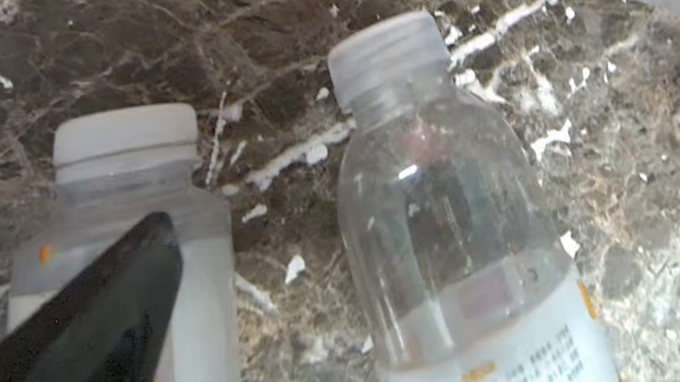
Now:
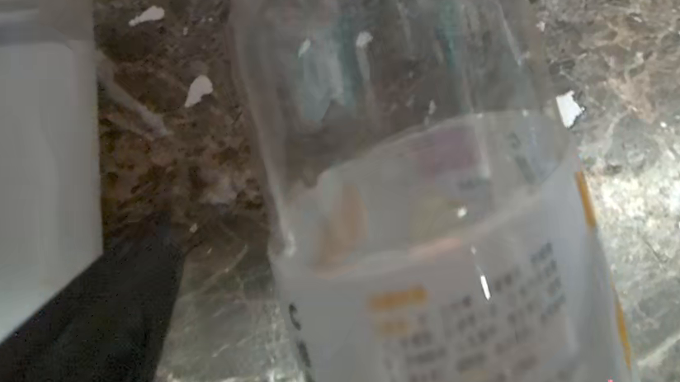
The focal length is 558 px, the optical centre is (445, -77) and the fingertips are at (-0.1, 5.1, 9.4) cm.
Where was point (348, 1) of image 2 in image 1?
[411, 184]
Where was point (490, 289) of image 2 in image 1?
[534, 358]
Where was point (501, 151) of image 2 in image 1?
[526, 283]
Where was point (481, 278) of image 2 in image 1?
[528, 352]
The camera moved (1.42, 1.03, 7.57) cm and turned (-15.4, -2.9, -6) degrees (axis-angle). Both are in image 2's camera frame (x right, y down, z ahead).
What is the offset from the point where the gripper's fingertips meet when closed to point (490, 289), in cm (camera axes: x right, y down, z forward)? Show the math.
Match in image 1: (534, 358)
Lens distortion: small, but non-square pixels can throw off triangulation
Depth by eye ≈ 9.0 cm
Right of the camera ≈ 0.7 cm
Down from the camera ≈ 5.5 cm
Offset = (right, down, depth) − fingertips = (0.7, 5.5, 9.0) − (-0.1, 5.1, 9.4) = (0.8, 0.4, -0.4) cm
Between the fingers? yes
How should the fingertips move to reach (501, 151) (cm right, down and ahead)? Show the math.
Match in image 1: (526, 283)
Lens distortion: small, but non-square pixels can throw off triangulation
Depth by eye ≈ 10.0 cm
Right of the camera ≈ 1.0 cm
Down from the camera ≈ 3.8 cm
Offset = (right, down, depth) − fingertips = (1.0, 3.8, 10.0) − (-0.1, 5.1, 9.4) = (1.1, -1.3, 0.6) cm
Between the fingers? maybe
